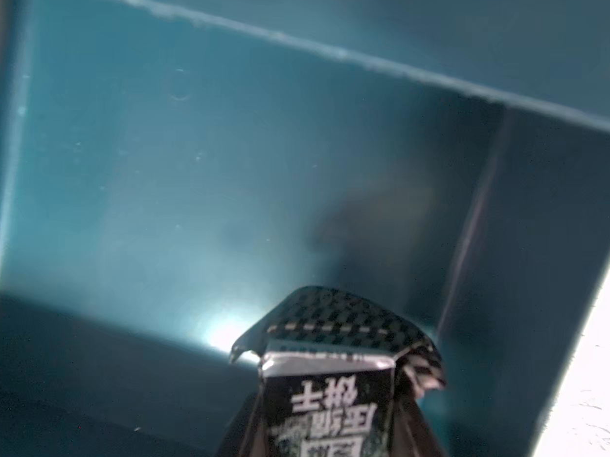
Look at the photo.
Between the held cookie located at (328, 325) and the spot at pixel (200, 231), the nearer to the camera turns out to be the held cookie located at (328, 325).
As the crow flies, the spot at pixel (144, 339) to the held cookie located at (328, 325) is 12 centimeters.
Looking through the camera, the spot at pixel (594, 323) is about 20 centimeters away.
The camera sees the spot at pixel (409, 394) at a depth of 8 centimeters.
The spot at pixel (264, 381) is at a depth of 8 centimeters.
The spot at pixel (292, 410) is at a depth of 8 centimeters.
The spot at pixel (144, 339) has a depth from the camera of 17 centimeters.
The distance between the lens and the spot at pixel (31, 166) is 15 centimeters.
